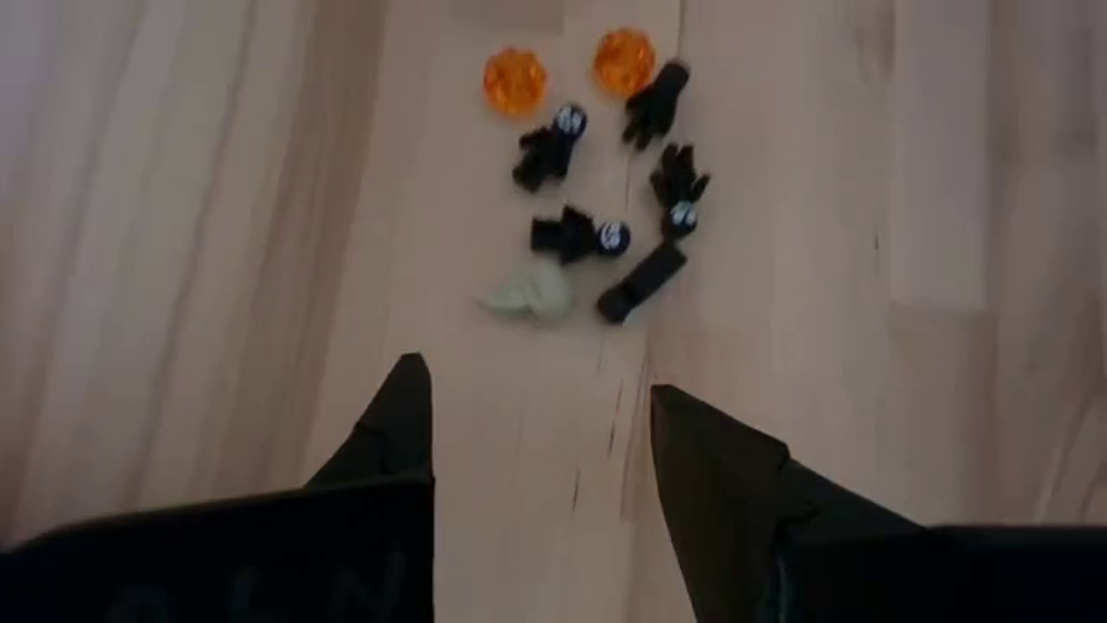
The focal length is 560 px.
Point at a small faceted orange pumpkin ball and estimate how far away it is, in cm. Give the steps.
Position in the image: (625, 54)
Edges: (597, 54), (651, 70)
Size in the image = √((651 - 597)² + (70 - 54)²) = 56 px
Physical size ≈ 2.1 cm
Depth = focal length × physical size / size in the image = 560 × 2.1 / 56 = 21.0 cm
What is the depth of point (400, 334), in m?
0.195
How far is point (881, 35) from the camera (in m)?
0.234
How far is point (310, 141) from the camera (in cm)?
20.2
